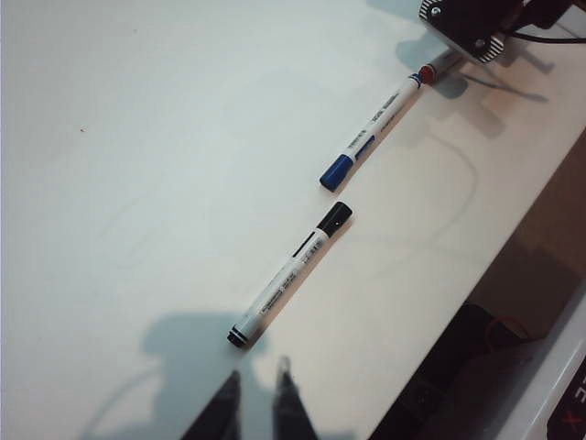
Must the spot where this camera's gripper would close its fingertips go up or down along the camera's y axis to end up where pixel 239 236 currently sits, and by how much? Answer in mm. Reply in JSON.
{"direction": "up", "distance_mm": 25}

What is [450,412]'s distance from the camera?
2.569 feet

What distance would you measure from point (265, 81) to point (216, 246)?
169 millimetres

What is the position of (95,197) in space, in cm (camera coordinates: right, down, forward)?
(-17.5, -2.0, 35.5)

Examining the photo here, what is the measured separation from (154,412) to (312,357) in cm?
12.2

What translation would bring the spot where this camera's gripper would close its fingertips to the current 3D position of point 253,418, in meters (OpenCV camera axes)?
(-0.026, 0.107, 0.212)

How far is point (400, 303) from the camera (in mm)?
339

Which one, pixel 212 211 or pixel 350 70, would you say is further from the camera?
pixel 350 70

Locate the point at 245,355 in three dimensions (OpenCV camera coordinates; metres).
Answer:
(-0.042, 0.103, 0.321)

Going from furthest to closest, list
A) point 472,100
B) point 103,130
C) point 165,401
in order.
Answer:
point 472,100 → point 103,130 → point 165,401

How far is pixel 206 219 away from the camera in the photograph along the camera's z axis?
0.35m

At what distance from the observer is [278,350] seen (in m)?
0.32

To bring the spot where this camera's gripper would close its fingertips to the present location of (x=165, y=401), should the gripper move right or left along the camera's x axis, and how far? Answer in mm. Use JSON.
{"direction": "left", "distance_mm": 91}

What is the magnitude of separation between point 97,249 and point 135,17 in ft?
0.78

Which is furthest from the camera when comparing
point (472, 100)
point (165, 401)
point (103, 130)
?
point (472, 100)

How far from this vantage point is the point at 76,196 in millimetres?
355

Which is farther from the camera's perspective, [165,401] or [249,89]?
[249,89]

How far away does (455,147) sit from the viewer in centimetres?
38.9

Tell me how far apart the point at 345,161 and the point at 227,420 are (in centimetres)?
30.2

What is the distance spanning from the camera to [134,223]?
350 millimetres

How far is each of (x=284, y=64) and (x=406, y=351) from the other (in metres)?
0.29

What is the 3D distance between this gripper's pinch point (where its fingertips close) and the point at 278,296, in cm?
23.1

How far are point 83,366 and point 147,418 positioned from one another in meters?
0.06

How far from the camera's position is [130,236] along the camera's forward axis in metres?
0.35

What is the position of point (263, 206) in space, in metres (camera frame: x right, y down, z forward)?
(-0.033, -0.013, 0.361)

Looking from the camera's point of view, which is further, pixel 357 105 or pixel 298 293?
pixel 357 105

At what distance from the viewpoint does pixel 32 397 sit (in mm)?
305
